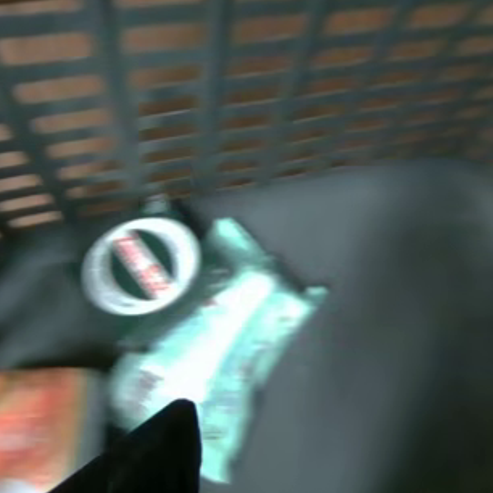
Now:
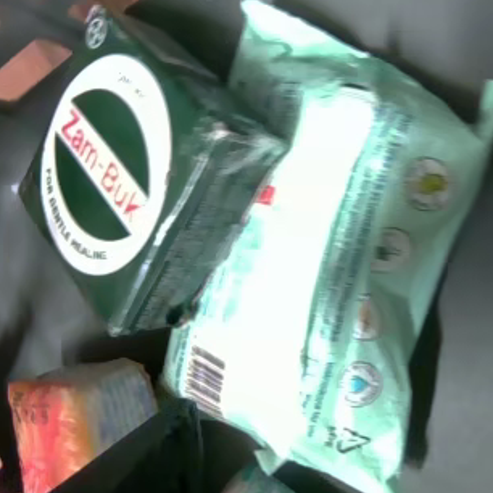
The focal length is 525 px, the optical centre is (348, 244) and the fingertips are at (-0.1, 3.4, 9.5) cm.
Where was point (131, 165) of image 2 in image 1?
[167, 268]
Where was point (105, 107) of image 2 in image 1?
[152, 239]
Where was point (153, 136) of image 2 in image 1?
[184, 259]
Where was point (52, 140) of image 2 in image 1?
[106, 244]
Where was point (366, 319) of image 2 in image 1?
[243, 370]
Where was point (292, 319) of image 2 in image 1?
[209, 363]
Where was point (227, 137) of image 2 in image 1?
[220, 273]
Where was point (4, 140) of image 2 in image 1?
[52, 230]
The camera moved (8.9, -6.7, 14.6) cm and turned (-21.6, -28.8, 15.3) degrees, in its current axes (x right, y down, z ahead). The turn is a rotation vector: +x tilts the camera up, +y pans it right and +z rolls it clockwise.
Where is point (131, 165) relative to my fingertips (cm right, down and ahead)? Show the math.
In image 1: (167, 268)
Lens distortion: small
With the camera's turn undone = (167, 268) rotated by (21.6, 28.8, -15.3) degrees = (422, 77)
Disparity in x = 422 - 131 = 291 px
Pixels from centre = 422 - 348 = 74 px
Depth = (focal length · move right - pixels from centre · move ahead) / disparity = (525 · 8.9 - 74 · 14.6) / 291 = (4672.5 - 1080.4) / 291 = 3592.1 / 291 = 12.3 cm
Right of the camera = (x - centre x) · depth / focal length = (131 - 348) · 12.3 / 525 = -5.1 cm
Down from the camera = (y - centre y) · depth / focal length = (165 - 244) · 12.3 / 525 = -1.9 cm
From the fingertips = (right, down, depth) - fingertips = (-5.1, -1.9, 12.3) - (-0.1, 3.4, 9.5) = (-5.0, -5.3, 2.8) cm
Between the fingers? no
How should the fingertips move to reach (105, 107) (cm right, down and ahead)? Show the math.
In image 1: (152, 239)
Lens distortion: small
With the camera's turn undone = (152, 239) rotated by (21.6, 28.8, -15.3) degrees = (399, 53)
Disparity in x = 399 - 105 = 294 px
Pixels from centre = 399 - 348 = 51 px
Depth = (focal length · move right - pixels from centre · move ahead) / disparity = (525 · 8.9 - 51 · 14.6) / 294 = (4672.5 - 744.6) / 294 = 3927.9 / 294 = 13.4 cm
Right of the camera = (x - centre x) · depth / focal length = (105 - 348) · 13.4 / 525 = -6.2 cm
Down from the camera = (y - centre y) · depth / focal length = (107 - 244) · 13.4 / 525 = -3.5 cm
From the fingertips = (right, down, depth) - fingertips = (-6.2, -3.5, 13.4) - (-0.1, 3.4, 9.5) = (-6.1, -6.9, 3.9) cm
Between the fingers? no
